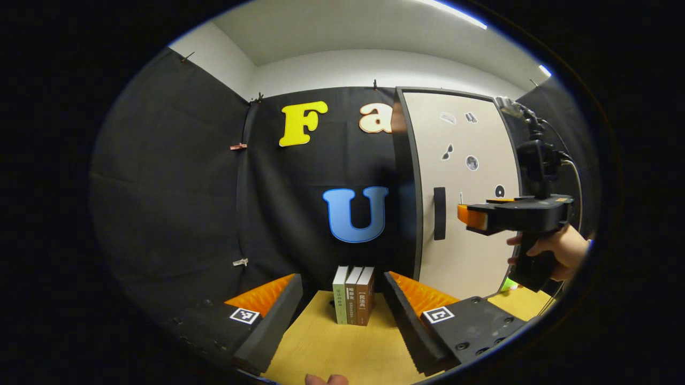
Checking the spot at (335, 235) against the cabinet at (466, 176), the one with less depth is the cabinet at (466, 176).
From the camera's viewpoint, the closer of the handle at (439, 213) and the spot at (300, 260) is the handle at (439, 213).
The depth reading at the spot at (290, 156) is 88.3 centimetres.
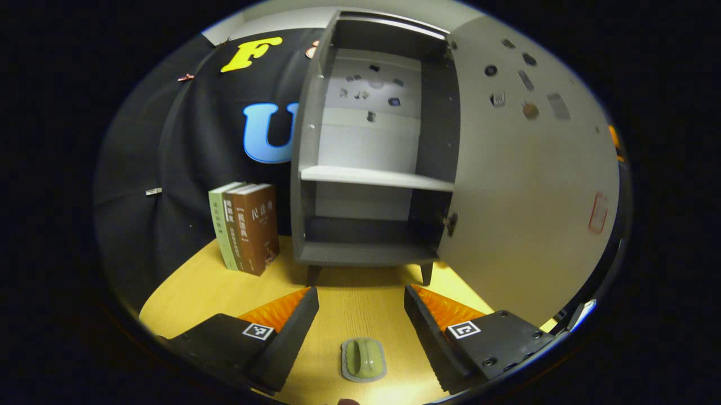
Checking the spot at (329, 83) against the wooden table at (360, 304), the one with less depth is the wooden table at (360, 304).
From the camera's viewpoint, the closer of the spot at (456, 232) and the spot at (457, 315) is the spot at (457, 315).
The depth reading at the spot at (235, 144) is 61.4 centimetres.
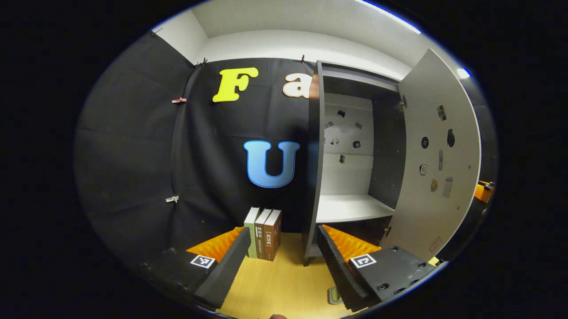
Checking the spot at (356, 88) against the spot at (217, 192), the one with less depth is the spot at (356, 88).
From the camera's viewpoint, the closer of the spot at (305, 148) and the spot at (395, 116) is the spot at (395, 116).
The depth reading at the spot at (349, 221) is 43.4 centimetres.
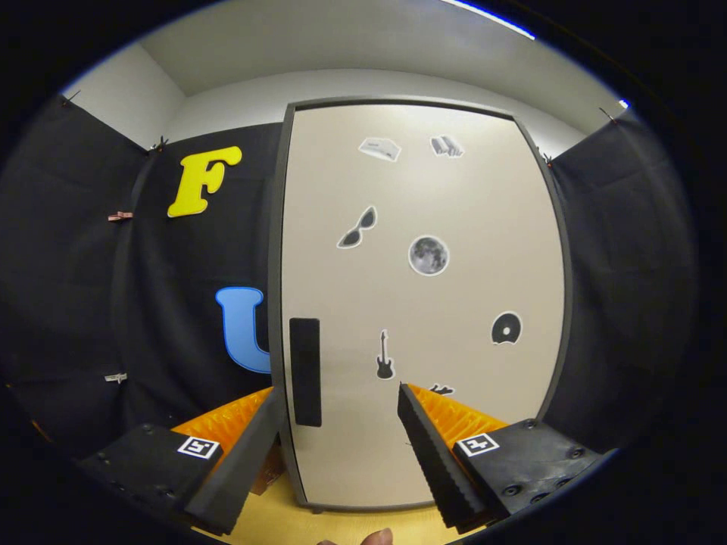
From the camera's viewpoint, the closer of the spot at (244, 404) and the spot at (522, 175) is the spot at (244, 404).
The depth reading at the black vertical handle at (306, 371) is 24.3 centimetres.
